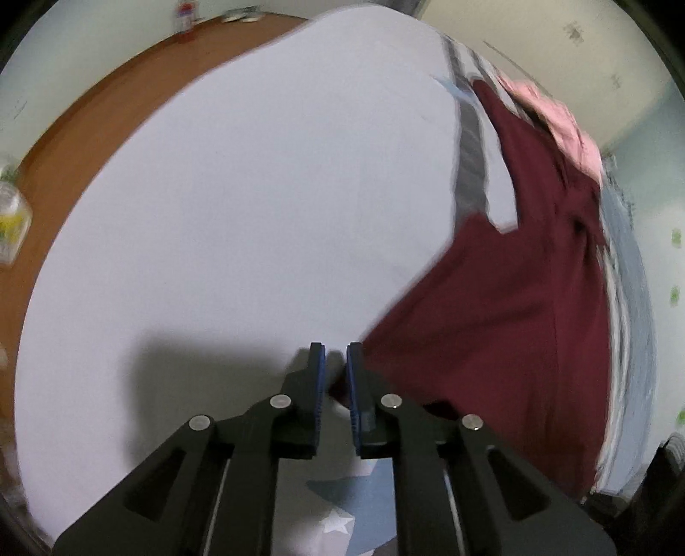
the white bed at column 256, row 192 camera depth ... 15.7cm
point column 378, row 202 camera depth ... 18.1cm
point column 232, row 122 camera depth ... 17.1cm
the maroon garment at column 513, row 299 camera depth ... 19.3cm
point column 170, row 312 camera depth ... 12.2cm
